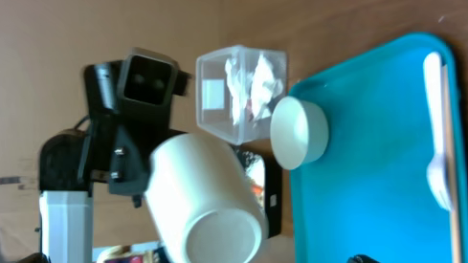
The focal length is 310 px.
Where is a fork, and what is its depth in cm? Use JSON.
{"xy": [435, 77], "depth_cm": 30.4}
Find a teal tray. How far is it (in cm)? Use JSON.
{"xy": [367, 211], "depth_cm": 41.4}
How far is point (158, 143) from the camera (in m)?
0.261
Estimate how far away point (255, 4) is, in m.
0.698
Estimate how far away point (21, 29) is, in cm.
79.6
